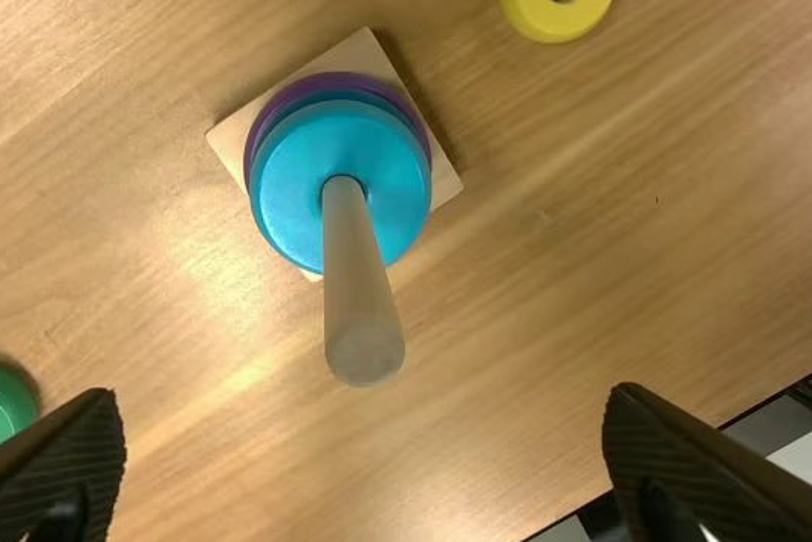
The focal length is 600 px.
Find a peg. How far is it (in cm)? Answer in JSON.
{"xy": [361, 294], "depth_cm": 12.3}
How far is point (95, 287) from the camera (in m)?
0.292
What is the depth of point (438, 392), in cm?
31.8
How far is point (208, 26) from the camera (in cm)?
26.2
